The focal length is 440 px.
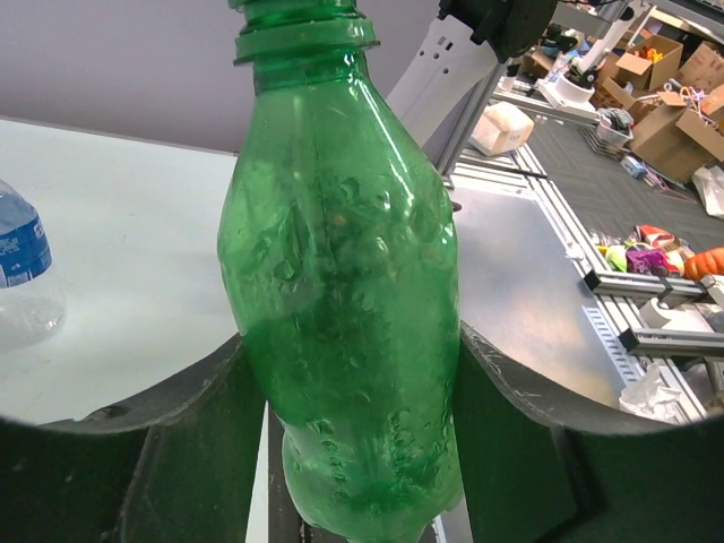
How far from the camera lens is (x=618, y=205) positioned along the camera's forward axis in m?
2.835

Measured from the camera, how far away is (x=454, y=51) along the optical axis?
16.32 inches

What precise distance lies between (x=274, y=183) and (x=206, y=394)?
0.046 m

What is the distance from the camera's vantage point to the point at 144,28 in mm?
618

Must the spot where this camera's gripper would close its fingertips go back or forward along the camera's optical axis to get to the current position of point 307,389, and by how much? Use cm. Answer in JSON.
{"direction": "back", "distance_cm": 4.1}

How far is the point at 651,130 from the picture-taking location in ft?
10.840

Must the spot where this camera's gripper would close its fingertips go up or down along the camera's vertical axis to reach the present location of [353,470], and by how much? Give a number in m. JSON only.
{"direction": "down", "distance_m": 0.035}

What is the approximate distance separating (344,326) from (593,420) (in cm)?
5.3

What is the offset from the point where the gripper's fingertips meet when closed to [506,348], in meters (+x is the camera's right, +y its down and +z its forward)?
(0.193, 0.083, 0.452)

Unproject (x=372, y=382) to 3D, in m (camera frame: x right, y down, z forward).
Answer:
(0.002, 0.026, 0.106)

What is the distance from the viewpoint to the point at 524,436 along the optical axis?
7.5cm

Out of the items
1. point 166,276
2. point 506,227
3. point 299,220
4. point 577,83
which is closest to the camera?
point 299,220

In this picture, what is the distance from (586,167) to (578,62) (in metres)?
2.068

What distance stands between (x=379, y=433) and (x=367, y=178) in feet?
0.210

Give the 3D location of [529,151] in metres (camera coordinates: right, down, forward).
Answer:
(0.398, -0.301, 1.069)

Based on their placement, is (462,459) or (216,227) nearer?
(462,459)

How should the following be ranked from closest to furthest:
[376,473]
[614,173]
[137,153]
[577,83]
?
[376,473], [137,153], [577,83], [614,173]

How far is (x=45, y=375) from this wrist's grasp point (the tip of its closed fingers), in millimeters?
403

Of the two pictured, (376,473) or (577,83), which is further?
(577,83)

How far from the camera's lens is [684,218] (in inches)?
118.21

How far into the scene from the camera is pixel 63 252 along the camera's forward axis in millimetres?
501

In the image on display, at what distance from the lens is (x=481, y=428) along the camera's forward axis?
4.04 inches

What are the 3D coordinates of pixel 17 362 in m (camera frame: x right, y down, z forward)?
(-0.326, 0.082, 0.409)

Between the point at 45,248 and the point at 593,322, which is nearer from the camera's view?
the point at 45,248

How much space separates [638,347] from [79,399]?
730 mm

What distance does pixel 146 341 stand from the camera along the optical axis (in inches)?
18.16

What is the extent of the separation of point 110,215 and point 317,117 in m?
0.563
